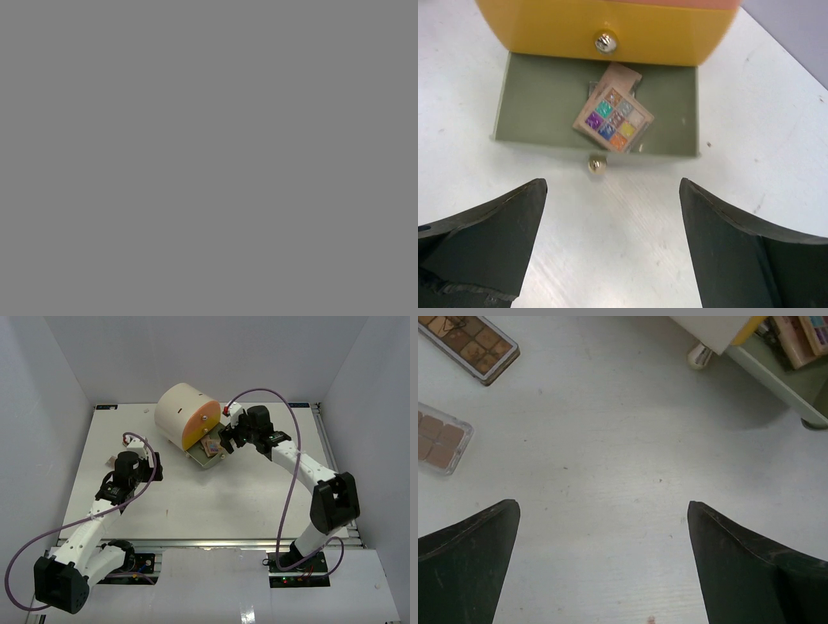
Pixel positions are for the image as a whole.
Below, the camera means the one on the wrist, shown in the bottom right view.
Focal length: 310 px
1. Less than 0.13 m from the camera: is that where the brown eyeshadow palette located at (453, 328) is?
no
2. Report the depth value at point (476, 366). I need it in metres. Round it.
around 0.30 m
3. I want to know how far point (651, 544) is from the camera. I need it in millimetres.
around 302 mm
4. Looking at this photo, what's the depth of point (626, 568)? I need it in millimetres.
around 295 mm
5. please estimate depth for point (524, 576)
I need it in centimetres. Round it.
around 28 cm
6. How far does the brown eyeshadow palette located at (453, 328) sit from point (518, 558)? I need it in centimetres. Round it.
around 23 cm
